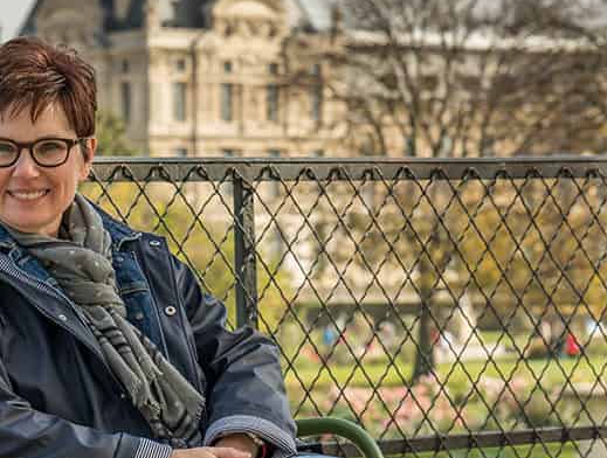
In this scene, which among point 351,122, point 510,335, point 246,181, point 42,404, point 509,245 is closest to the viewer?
point 42,404

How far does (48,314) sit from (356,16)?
38632 millimetres

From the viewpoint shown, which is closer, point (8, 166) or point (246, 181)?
point (8, 166)

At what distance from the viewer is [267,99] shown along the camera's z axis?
80.1m

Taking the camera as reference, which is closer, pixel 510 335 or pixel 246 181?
pixel 246 181

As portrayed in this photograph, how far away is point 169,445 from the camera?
299 cm

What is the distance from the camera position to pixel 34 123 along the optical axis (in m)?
3.08

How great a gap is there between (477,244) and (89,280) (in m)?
19.4

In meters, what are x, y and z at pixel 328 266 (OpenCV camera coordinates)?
(0.52, 0.80, 38.97)

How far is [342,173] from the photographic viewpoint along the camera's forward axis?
454 cm

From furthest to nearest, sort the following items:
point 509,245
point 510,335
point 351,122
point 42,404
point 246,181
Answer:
point 351,122
point 509,245
point 510,335
point 246,181
point 42,404

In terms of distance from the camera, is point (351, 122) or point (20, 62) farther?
point (351, 122)

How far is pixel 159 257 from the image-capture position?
332 cm

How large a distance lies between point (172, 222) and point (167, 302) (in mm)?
27393

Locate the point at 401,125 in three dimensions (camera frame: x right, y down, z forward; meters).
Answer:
(2.14, -2.25, 40.36)

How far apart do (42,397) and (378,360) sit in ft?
139

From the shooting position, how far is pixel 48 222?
125 inches

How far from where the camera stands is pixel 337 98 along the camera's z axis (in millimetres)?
39422

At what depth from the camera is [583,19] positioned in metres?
31.9

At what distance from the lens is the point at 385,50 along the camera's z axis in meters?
40.2

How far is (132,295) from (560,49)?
32.2 metres

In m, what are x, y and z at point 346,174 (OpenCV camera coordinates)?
(0.11, -0.13, 4.56)

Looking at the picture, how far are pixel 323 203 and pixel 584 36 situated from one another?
1052 cm
